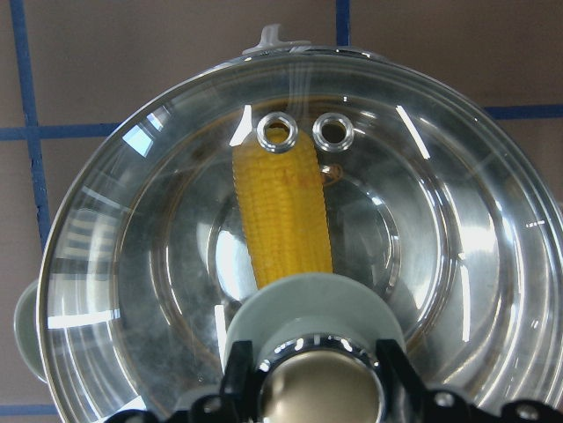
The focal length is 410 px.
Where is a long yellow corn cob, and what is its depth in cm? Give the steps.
Pixel: (278, 187)
Opposite edges: (241, 215), (323, 199)
Span in the image = √((323 − 241)² + (215 − 199)²) = 84 px
Physical span ≈ 4.9 cm
Distance = focal length × physical span ÷ span in the image = 410 × 4.9 ÷ 84 = 23.9 cm
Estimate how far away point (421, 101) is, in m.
0.19
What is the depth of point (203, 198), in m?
0.24
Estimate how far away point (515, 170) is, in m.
0.18
